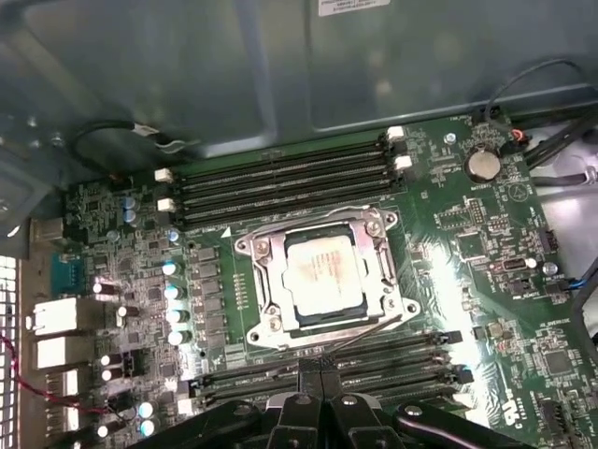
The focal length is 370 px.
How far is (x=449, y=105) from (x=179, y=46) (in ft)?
0.564

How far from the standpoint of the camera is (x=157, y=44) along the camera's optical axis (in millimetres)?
154

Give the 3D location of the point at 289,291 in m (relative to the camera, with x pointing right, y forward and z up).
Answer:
(-0.005, 0.218, -0.037)

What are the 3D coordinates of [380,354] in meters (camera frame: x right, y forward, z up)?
(0.048, 0.212, -0.072)

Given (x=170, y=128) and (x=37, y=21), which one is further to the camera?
(x=170, y=128)

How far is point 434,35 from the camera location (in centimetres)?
17.5

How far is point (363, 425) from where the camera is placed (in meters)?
0.095

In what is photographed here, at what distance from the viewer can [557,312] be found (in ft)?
0.708

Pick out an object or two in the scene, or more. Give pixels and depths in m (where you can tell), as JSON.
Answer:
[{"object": "cpu cover", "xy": [259, 285], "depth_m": 0.223}, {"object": "thin wire locking lever", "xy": [365, 334]}]

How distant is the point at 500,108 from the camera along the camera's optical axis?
0.240 m

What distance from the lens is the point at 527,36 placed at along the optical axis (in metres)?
0.188

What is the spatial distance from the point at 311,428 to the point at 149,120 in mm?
179

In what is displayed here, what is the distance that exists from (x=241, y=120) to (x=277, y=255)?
0.083m

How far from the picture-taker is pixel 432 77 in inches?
8.19

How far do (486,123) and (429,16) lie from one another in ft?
0.366

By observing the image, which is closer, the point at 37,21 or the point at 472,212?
the point at 37,21

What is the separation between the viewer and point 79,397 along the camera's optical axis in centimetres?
20.4

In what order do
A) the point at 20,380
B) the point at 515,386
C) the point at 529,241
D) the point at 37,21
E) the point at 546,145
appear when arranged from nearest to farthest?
the point at 37,21
the point at 20,380
the point at 515,386
the point at 529,241
the point at 546,145
